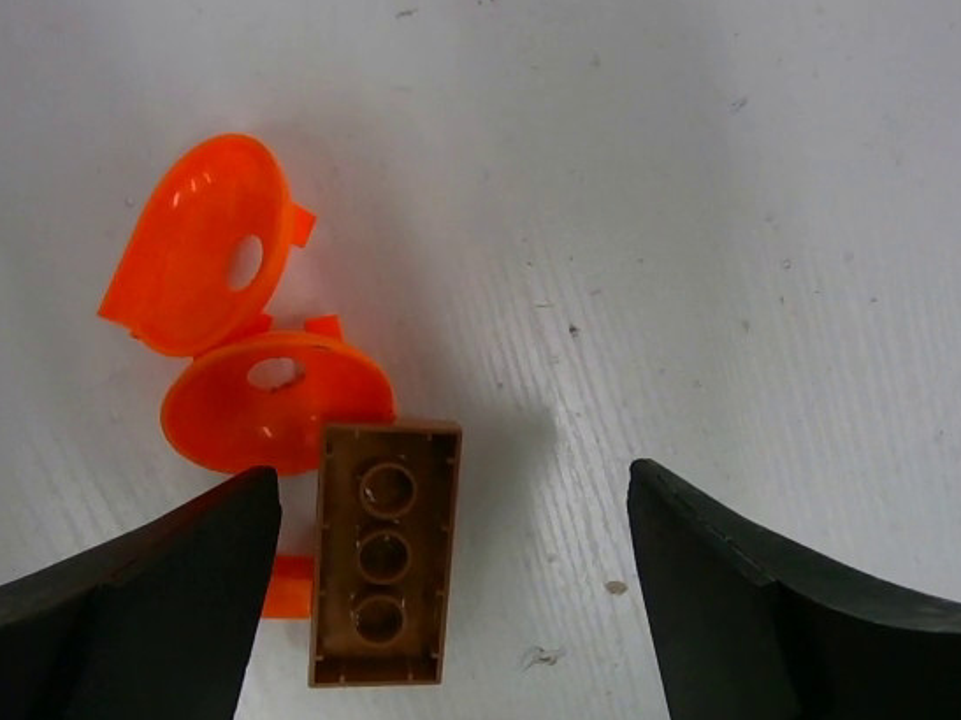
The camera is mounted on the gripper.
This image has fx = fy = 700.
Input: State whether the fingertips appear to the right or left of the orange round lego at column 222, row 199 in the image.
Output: right
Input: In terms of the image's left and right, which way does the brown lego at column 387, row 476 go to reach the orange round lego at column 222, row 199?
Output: left
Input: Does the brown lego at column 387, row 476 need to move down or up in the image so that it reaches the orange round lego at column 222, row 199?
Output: up
